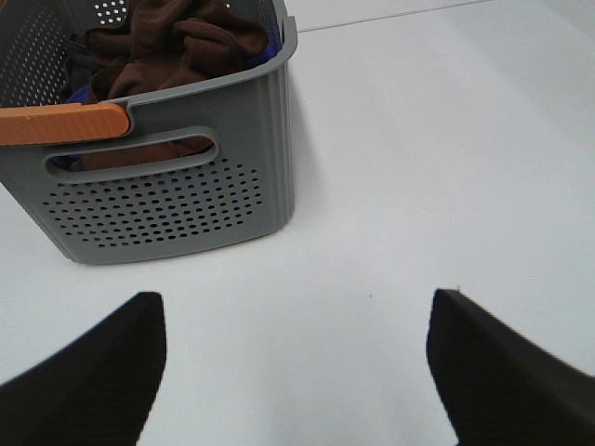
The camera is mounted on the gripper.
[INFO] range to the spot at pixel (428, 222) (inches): 17.7
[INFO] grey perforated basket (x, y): (168, 199)
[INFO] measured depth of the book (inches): not in this picture
